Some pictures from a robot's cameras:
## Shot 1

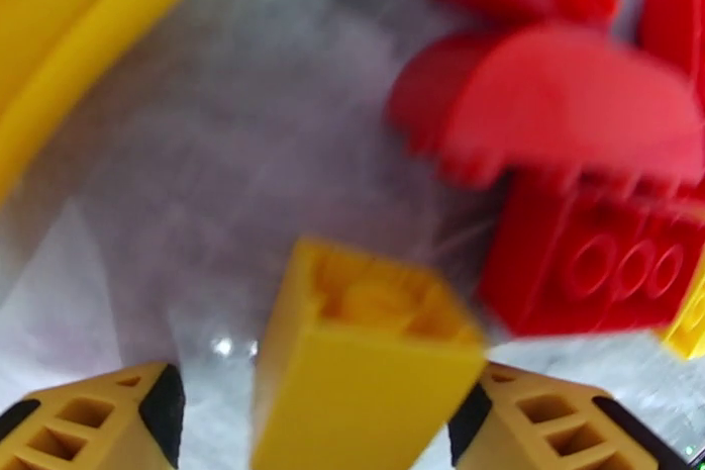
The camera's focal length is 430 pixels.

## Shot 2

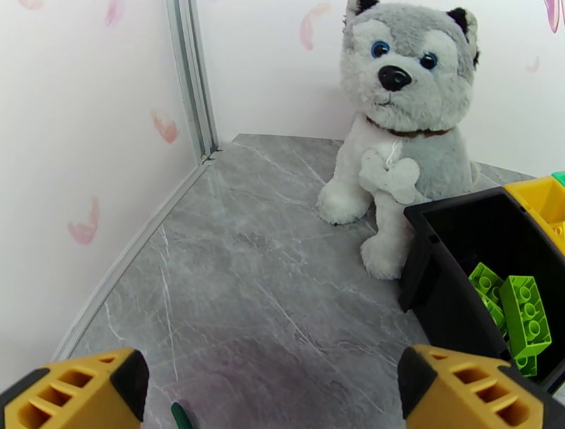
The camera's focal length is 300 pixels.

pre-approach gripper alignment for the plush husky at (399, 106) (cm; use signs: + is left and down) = [-7.7, -7.3]
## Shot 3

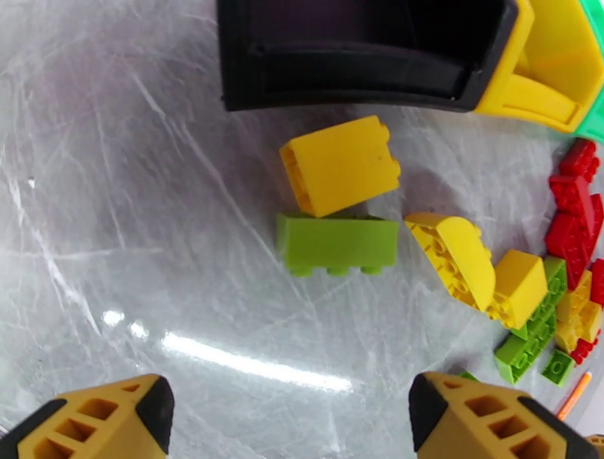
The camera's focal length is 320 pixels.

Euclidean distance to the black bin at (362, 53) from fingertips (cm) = 12.0
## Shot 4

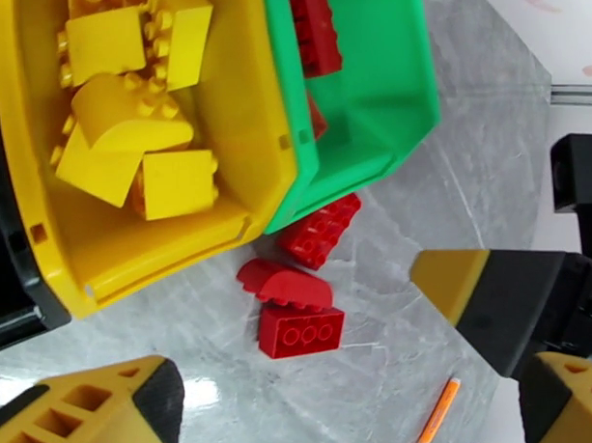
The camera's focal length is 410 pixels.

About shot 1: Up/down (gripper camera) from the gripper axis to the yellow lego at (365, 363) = up
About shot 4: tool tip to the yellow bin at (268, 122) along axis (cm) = 11.0
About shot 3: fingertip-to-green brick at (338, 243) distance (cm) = 5.9
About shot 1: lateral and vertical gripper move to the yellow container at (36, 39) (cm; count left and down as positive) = [+3.5, -8.0]
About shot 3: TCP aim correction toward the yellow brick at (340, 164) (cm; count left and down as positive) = [-1.6, -5.4]
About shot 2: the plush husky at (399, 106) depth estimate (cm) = 16.4
